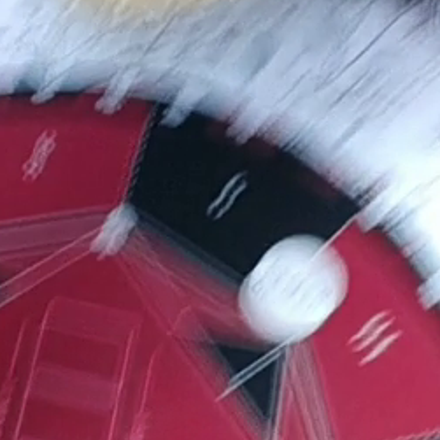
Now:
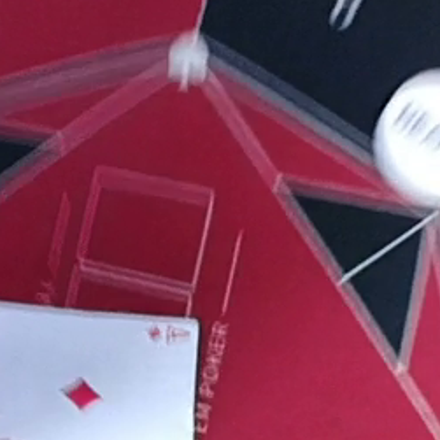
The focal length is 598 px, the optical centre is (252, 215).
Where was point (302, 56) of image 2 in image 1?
[192, 235]
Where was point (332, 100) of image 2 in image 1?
[214, 266]
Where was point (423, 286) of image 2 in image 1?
[284, 394]
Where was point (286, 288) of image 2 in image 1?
[186, 397]
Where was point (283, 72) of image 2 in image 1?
[179, 246]
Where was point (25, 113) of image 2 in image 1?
out of view
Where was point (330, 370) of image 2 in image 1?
out of view
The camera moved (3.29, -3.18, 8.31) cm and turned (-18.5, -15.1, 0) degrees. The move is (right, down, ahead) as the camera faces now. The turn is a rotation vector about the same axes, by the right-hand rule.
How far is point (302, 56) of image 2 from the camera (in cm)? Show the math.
Same point in image 1: (192, 235)
Lens distortion: small
With the camera's turn undone = (192, 235) rotated by (18.5, 15.1, 0) degrees = (353, 35)
Parallax in x = 353 - 302 = 51 px
Pixels from centre = 353 - 252 = 101 px
Depth = (focal length * move right - pixels from centre * move ahead) / parallax = (598 * 3.29 - 101 * 8.31) / 51 = (1967.42 - 839.31) / 51 = 1128.11 / 51 = 22.1 cm
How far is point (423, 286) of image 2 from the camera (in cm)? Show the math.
Same point in image 1: (284, 394)
Lens distortion: too large to triangulate
Estimated depth ~ 21.3 cm
